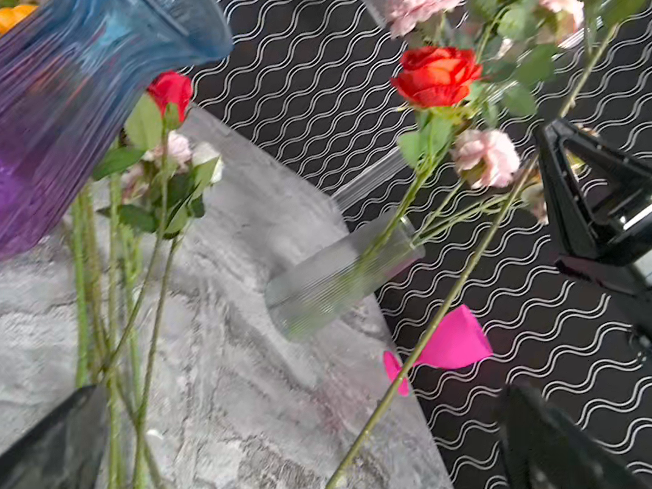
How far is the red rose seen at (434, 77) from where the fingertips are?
34 cm
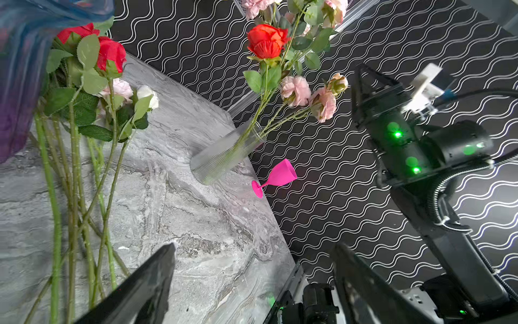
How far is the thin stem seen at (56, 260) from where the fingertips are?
23 cm
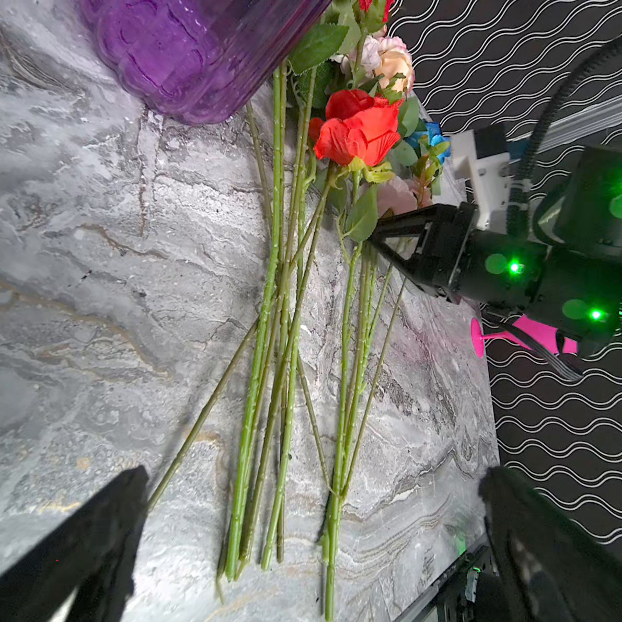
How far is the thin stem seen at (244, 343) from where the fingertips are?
14 cm
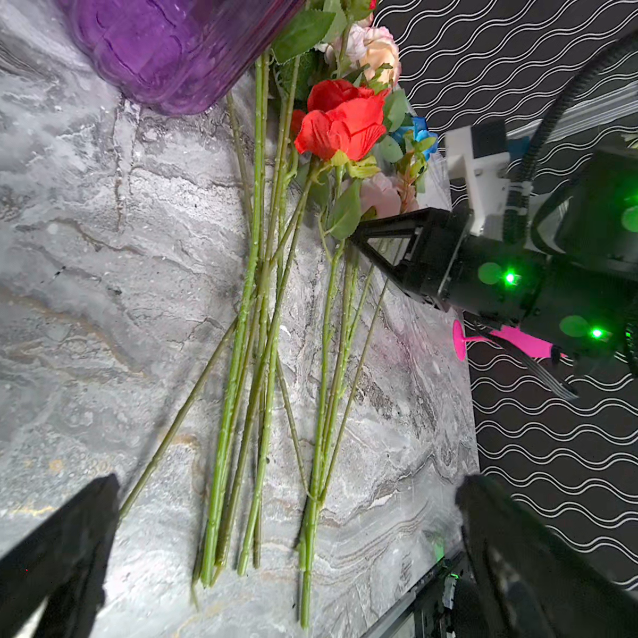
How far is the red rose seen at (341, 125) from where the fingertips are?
24 cm
